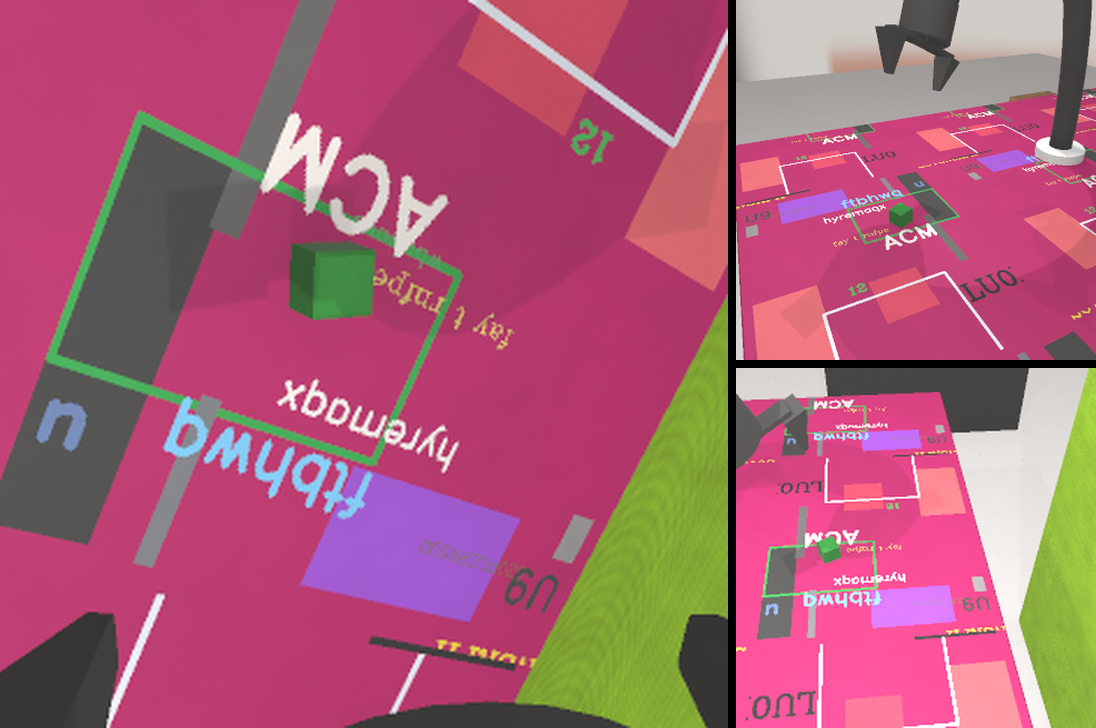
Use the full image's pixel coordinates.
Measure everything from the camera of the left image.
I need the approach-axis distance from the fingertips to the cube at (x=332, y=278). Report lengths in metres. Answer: About 0.167 m.
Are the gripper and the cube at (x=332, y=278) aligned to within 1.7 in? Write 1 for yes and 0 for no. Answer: 1
